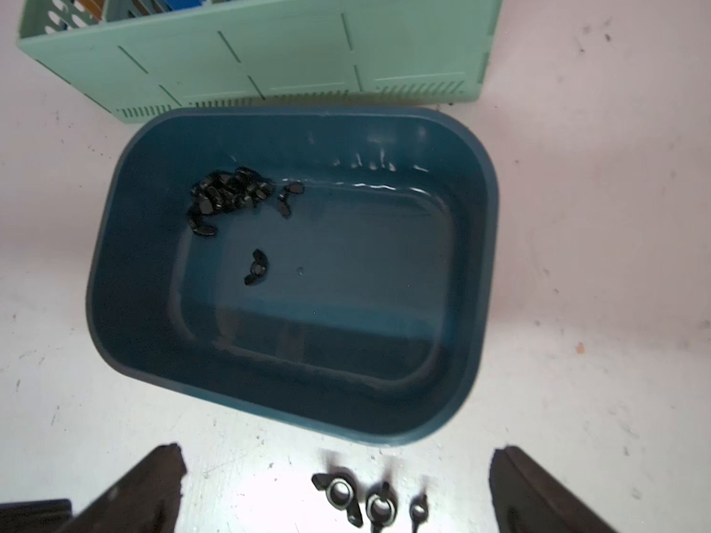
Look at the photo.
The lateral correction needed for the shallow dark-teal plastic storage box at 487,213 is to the right.
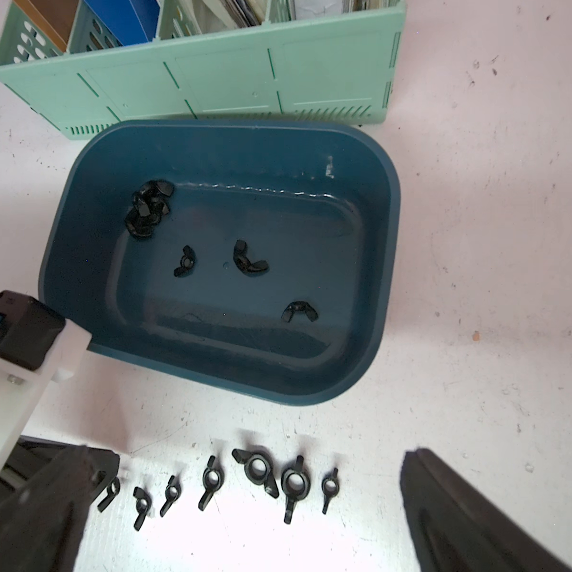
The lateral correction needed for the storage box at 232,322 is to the left.
